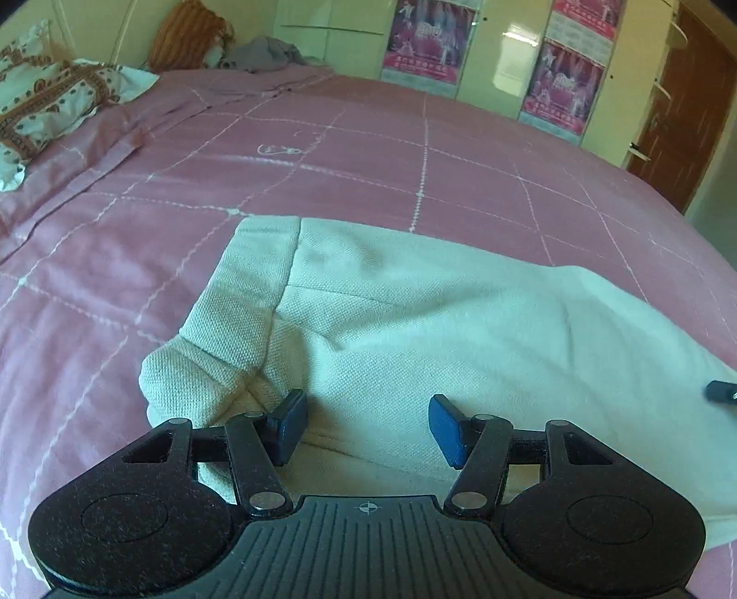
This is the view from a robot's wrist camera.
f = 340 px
Operator: how far away is the point at (178, 245) from the camera in this shot
Answer in centimetres. Leave out the unit.
Robot: 22.5
Operator: Compute the depth of the cream pants located at (414, 319) in camera coordinates. Answer in centimetres. Leave out the unit.
Robot: 18.4
Operator: Could you estimate how far the pink bedspread located at (369, 152) is from the camera? Answer in centimetres. Leave out the unit.
Robot: 41.6
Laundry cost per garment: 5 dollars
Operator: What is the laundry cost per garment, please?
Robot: 5 dollars
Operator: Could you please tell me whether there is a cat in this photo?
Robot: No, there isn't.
Operator: Depth of the point at (393, 225) from the viewer? Answer in centimetres. Leave out the unit.
Robot: 30.3
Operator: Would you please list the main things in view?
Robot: Black gripper, pale folded garment, pinkish bedspread, patterned pillow, posters, brown door
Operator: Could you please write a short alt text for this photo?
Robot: A gripper reaches toward a pale piece of clothing lying on a bed.
